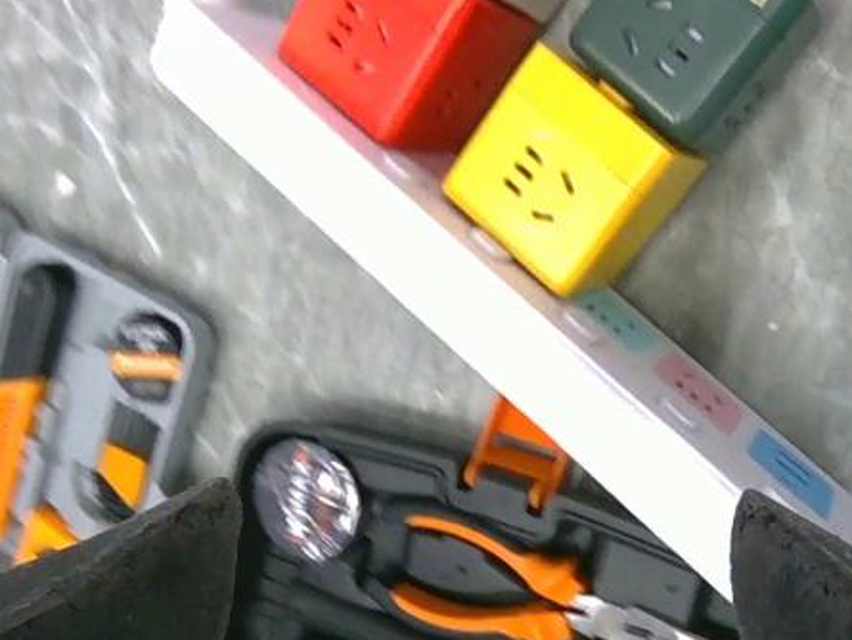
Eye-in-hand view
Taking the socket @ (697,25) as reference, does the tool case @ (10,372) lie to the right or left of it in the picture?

left

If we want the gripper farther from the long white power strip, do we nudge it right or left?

left

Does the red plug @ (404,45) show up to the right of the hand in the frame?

no

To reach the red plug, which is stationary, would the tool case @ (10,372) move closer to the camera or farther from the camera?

closer

